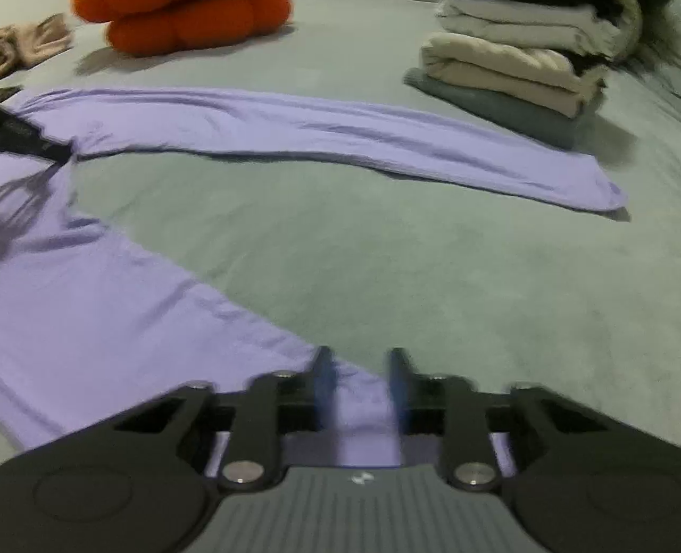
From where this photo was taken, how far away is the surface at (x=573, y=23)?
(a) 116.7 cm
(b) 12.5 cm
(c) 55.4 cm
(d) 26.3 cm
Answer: (d)
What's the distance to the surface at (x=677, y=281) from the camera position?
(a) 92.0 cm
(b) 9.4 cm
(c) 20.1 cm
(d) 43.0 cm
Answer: (c)
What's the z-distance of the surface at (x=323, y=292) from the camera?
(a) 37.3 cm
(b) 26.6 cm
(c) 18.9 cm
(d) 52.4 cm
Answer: (c)
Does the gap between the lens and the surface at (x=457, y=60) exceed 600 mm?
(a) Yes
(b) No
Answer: (b)
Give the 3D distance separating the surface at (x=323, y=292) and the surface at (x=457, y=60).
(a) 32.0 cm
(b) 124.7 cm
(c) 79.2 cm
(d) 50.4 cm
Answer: (a)
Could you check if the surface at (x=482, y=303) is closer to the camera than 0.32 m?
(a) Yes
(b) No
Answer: (a)
